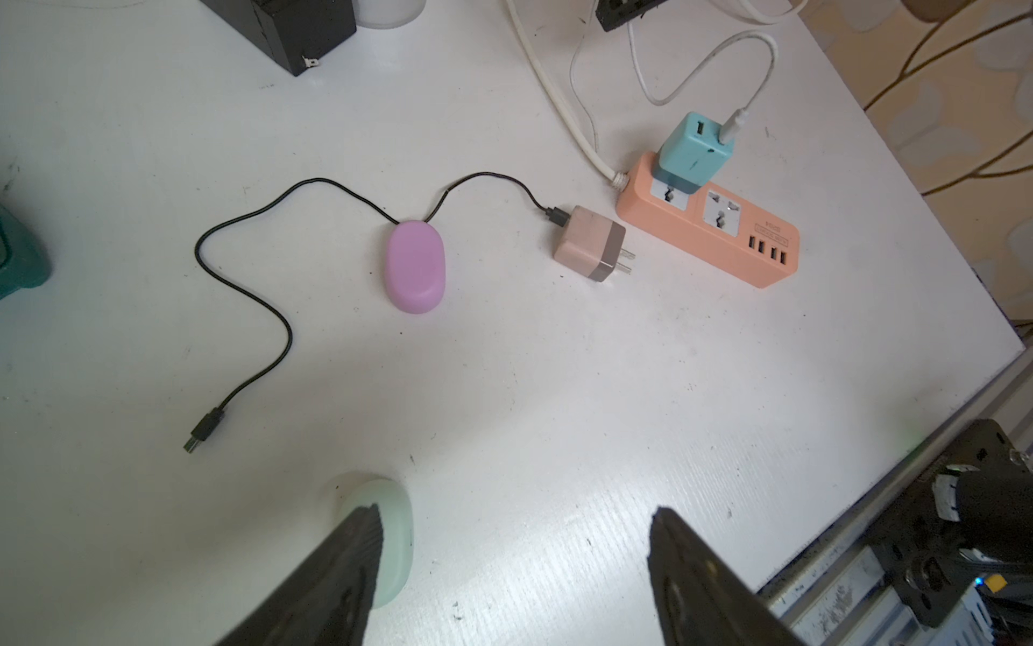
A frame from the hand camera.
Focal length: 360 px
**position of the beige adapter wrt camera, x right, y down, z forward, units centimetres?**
(5.7, -5.6, 27.3)

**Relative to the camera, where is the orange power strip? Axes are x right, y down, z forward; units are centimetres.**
(17.1, -6.3, 29.6)

